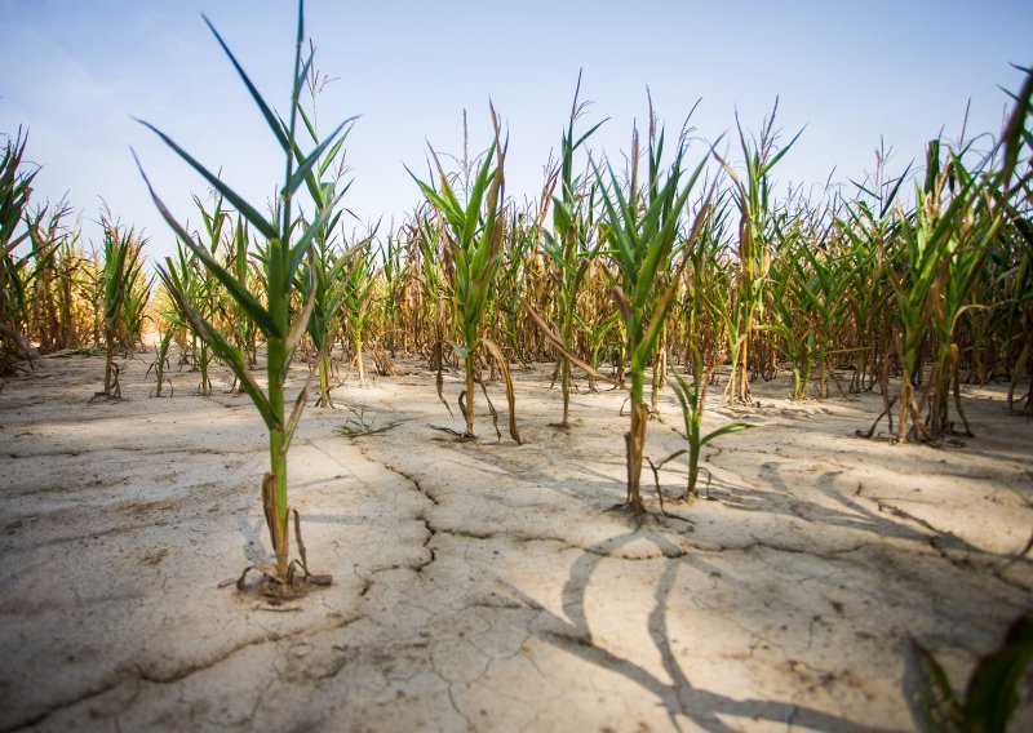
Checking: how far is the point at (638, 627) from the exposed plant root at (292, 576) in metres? roughly 0.583 metres
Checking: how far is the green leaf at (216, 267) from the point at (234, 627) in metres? roughly 0.561 metres
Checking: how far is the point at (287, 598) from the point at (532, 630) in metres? roughly 0.416 metres
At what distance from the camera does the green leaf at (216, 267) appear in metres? roughly 0.987 metres
